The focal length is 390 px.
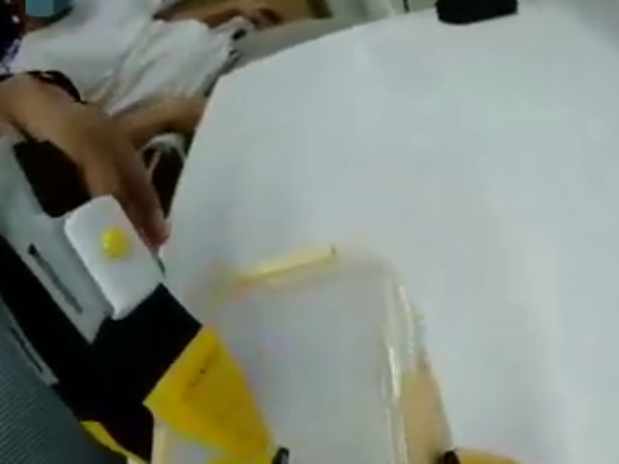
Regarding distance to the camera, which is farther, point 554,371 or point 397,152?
point 397,152

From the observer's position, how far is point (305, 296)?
9.52 inches

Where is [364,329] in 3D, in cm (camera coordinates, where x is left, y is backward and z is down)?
(-3.1, -21.2, 5.5)

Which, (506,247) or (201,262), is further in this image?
(201,262)

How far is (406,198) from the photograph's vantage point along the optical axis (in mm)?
255

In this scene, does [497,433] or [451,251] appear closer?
[497,433]

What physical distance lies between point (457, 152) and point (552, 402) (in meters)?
0.182

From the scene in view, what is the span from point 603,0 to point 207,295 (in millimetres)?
584

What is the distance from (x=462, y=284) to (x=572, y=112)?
0.180 metres

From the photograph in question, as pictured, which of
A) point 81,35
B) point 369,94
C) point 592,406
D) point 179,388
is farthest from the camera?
point 81,35

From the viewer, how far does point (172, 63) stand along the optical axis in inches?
28.73

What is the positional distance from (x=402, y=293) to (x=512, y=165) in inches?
4.76

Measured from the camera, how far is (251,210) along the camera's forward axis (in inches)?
12.34

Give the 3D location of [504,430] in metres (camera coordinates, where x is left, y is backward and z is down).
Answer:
(-0.092, -0.150, 0.094)

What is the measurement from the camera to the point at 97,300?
0.090m

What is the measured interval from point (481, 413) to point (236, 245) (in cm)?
21.0

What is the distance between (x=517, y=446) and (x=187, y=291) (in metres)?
0.251

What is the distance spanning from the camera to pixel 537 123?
0.251 meters

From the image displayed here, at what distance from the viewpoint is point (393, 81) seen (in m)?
0.346

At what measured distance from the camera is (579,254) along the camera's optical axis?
0.183 meters

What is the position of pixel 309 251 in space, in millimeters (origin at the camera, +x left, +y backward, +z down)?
(0, -263, 13)

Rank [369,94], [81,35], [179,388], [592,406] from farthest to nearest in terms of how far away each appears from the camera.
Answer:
[81,35] > [369,94] > [592,406] > [179,388]

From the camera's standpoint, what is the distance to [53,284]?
0.091m
